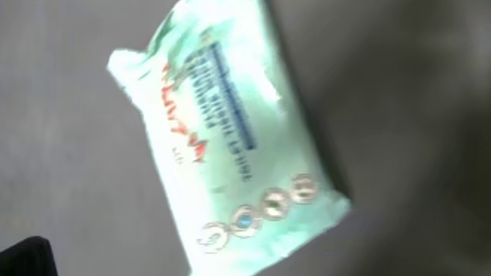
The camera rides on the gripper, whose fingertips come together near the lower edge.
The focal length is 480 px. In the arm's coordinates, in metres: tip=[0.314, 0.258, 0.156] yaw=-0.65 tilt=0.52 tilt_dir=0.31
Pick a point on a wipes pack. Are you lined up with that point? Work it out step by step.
Wipes pack: at (227, 132)
Where the gripper would land: (188, 160)
Offset right in the image: about 0.018 m
Offset up in the image: about 0.013 m
Image right, in the arm's axes = (cos(yaw), sin(yaw)) = (cos(-0.65), sin(-0.65)) = (0.796, -0.605)
Image up, in the arm's axes = (-sin(yaw), cos(yaw)) = (0.605, 0.796)
Move = offset right * image right + offset up * image up = 0.018 * (0.796, -0.605) + 0.013 * (0.605, 0.796) = (0.022, -0.001) m
New position = tip + move = (0.314, 0.258) + (0.022, -0.001) = (0.336, 0.257) m
Length of the move = sqrt(0.022^2 + (-0.001)^2) = 0.022 m
Lined up (within 0.02 m)? 0.022 >= 0.02, so no
